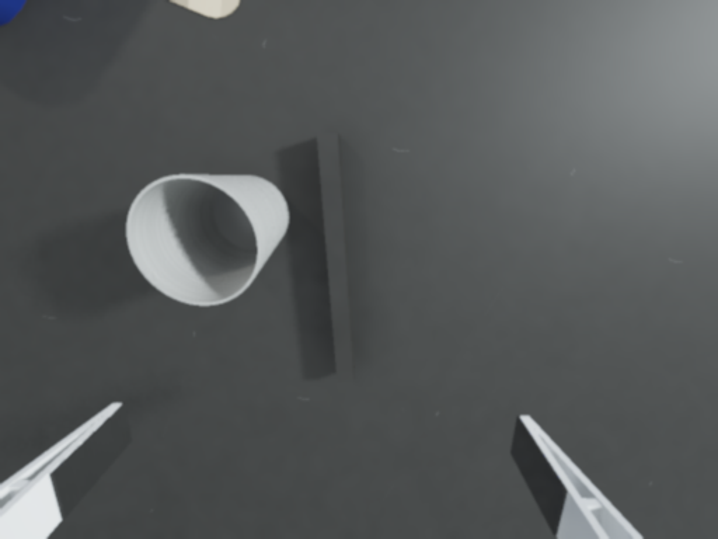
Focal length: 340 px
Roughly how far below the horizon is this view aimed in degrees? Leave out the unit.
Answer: 71
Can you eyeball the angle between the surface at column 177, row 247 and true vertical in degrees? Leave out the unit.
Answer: 4
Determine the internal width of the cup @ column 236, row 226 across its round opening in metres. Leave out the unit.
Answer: 0.047
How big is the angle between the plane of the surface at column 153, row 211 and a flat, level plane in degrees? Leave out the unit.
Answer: 87
